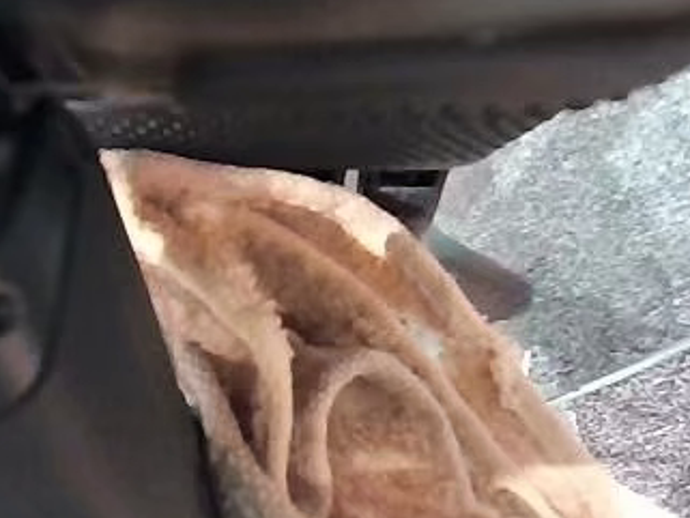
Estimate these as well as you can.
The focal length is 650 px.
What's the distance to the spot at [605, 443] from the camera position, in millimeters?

623

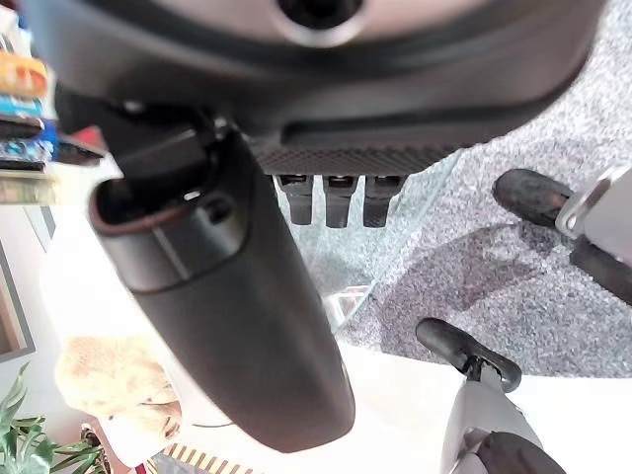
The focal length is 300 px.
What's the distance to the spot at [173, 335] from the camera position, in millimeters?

68

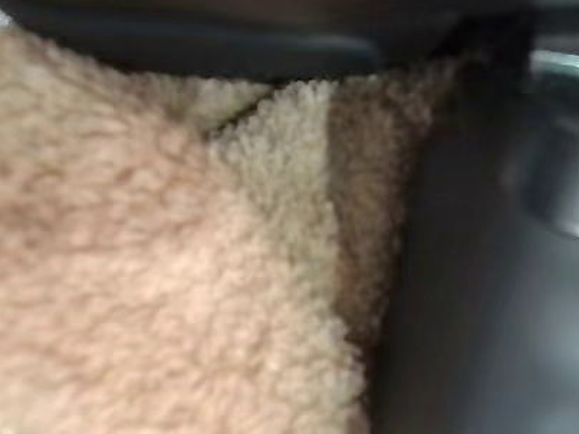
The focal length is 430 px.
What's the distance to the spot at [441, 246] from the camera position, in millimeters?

64

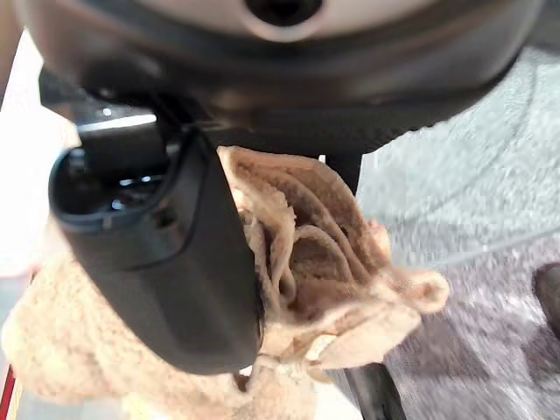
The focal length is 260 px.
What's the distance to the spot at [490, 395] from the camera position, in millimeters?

383

